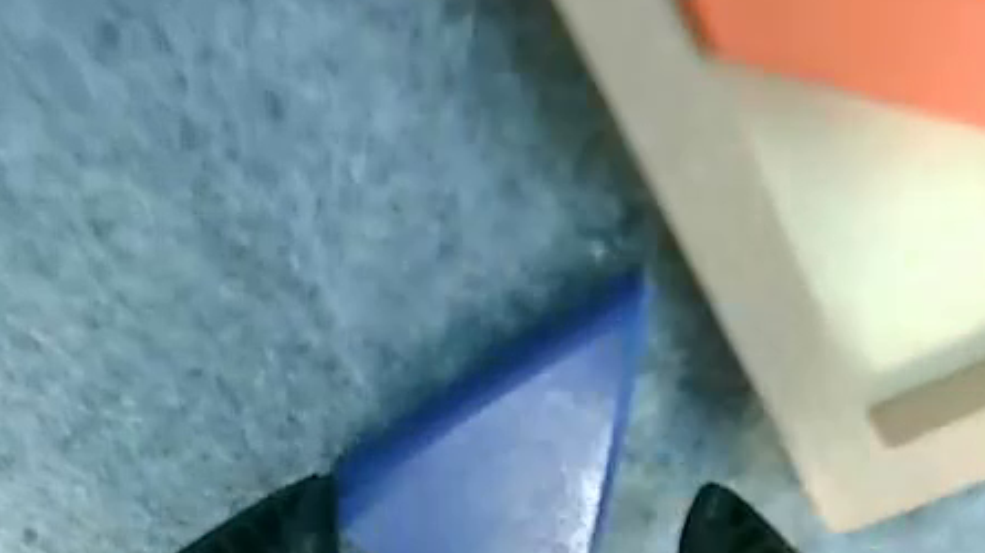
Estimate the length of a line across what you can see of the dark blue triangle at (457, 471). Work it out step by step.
True span: about 3.1 cm
Edges: (351, 449), (606, 503)
Apparent span = sqrt((606 - 351)^2 + (503 - 449)^2) = 261 px
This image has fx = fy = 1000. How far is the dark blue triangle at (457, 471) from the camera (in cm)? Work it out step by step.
Depth = focal length * true span / apparent span = 1000 * 3.1 / 261 = 11.9 cm
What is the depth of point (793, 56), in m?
0.091
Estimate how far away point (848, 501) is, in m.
0.115
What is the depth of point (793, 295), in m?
0.103
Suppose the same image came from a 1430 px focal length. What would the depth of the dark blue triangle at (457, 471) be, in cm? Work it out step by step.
Depth = focal length * true span / apparent span = 1430 * 3.1 / 261 = 17.0 cm
